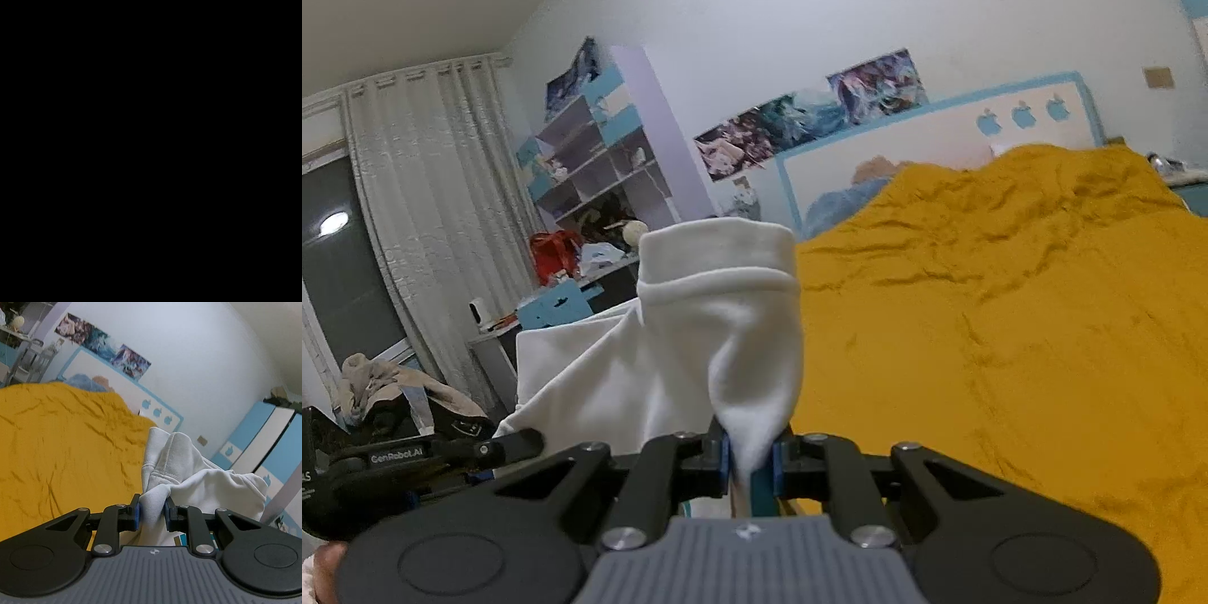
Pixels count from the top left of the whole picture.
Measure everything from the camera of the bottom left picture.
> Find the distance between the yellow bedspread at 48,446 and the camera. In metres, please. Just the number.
0.59
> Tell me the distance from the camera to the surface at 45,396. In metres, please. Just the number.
0.86
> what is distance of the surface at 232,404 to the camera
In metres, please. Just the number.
2.26
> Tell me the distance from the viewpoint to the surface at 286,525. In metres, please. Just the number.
1.51
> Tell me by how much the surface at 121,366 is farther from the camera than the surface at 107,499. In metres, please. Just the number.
1.24
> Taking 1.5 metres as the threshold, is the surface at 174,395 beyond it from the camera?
Yes
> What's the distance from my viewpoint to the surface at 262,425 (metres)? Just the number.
2.00
